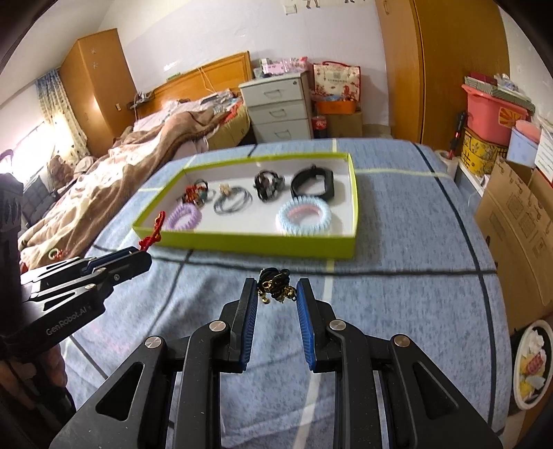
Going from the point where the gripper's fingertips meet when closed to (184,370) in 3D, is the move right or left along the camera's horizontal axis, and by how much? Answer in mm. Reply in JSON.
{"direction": "left", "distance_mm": 30}

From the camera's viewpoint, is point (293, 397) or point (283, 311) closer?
point (293, 397)

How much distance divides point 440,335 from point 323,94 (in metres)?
1.604

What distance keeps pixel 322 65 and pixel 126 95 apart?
204.3 cm

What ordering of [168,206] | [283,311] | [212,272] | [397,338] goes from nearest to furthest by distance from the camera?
1. [397,338]
2. [283,311]
3. [212,272]
4. [168,206]

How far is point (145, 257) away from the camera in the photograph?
0.500 feet

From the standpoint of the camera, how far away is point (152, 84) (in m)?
1.587

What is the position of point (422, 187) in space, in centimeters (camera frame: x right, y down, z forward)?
(19.3, -5.8, 22.5)

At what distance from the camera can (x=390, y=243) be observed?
0.601 ft

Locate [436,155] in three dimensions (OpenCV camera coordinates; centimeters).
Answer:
(27.9, -13.2, 27.3)

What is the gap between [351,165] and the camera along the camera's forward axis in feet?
0.766

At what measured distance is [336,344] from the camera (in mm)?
71

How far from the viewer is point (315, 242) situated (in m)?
0.174

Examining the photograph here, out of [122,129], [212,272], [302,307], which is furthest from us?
[122,129]

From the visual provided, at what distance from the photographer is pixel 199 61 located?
4.487 feet

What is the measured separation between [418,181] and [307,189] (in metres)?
0.156

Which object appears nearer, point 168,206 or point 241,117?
point 168,206

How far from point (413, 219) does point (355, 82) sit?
1464mm

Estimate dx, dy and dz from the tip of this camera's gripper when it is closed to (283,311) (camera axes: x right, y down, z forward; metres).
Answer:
(0.006, 0.027, 0.034)

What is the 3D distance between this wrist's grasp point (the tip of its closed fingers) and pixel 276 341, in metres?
0.049

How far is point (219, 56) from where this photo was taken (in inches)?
51.77

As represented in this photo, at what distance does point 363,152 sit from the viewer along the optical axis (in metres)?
0.309

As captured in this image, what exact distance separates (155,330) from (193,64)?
214.4cm

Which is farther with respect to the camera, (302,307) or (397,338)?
(302,307)

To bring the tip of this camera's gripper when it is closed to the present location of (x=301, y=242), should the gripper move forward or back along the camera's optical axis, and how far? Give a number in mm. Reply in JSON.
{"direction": "forward", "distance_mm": 49}

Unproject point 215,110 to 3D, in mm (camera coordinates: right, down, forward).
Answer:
(-413, -853, 1267)

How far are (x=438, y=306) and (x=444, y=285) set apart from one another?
2.3 cm
